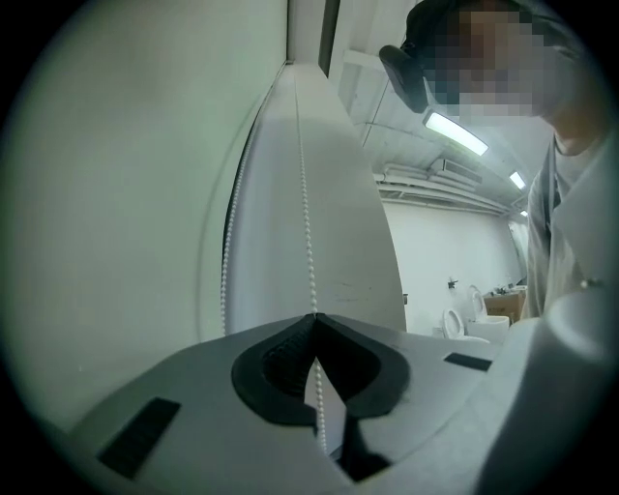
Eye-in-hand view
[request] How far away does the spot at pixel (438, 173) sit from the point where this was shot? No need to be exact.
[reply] It's 160 cm away.
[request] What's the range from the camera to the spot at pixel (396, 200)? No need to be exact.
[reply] The depth is 196 cm.
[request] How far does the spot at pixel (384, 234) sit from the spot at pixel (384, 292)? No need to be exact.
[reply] Best guess: 8 cm.
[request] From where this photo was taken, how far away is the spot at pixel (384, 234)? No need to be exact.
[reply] The camera is 19 cm from the spot at pixel (384, 234).
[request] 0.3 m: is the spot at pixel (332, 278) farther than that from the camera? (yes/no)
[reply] No
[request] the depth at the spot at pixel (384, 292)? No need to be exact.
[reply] It's roughly 16 cm from the lens.
